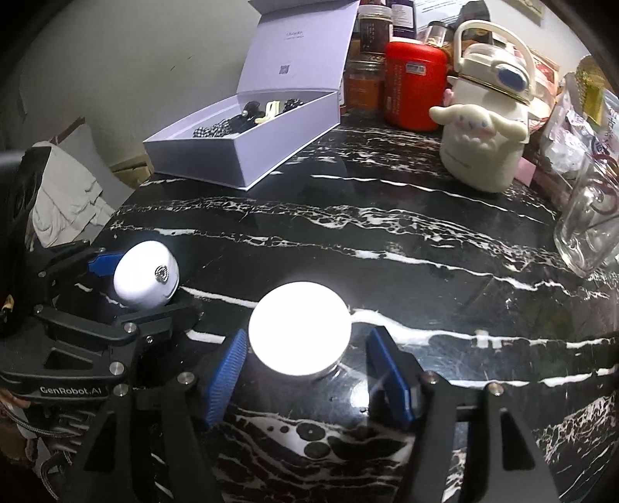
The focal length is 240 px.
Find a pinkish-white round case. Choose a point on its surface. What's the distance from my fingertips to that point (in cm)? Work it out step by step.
Where the fingertips would meet: at (310, 332), depth ≈ 12.9 cm
Pinkish-white round case: at (300, 329), depth ≈ 10.9 cm
Ahead = object depth - fingertip depth = 10.9 - 12.9 = -2.0 cm
Right of the fingertips ≈ -0.5 cm
Down from the fingertips ≈ -0.7 cm
Total distance = √(ahead² + right² + down²) = √((-2.0)² + (-0.5)² + (-0.7)²) = 2.2 cm
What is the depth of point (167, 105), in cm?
53.5
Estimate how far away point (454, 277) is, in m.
0.14
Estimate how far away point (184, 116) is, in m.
0.57
